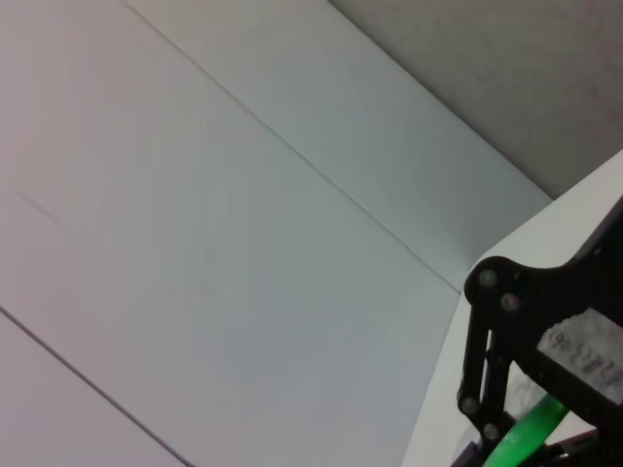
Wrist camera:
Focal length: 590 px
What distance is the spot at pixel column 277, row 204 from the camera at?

Approx. 70 cm

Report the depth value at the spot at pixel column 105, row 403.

Approx. 49 cm

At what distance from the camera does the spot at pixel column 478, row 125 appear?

Approx. 101 cm

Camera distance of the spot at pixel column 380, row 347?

Approx. 68 cm

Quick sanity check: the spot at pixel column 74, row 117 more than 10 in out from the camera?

Yes

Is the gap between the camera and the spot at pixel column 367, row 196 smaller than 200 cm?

Yes

